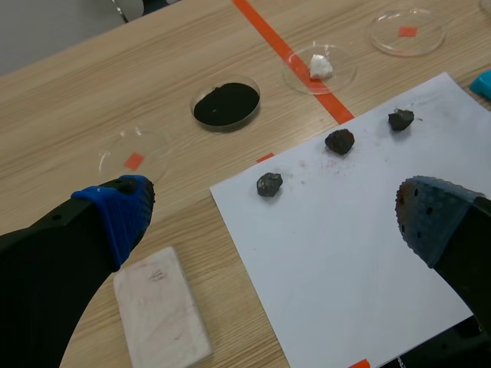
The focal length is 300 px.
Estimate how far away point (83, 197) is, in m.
0.085
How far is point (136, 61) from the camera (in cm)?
46.3
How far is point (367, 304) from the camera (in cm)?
24.3
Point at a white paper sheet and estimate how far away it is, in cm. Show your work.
Location: (348, 297)
Edges: (348, 153), (436, 333)
Span in the image = √((436 − 348)² + (333 − 153)²) = 200 px
Actual span ≈ 17.7 cm
Depth = focal length × actual span ÷ span in the image = 300 × 17.7 ÷ 200 = 26.6 cm
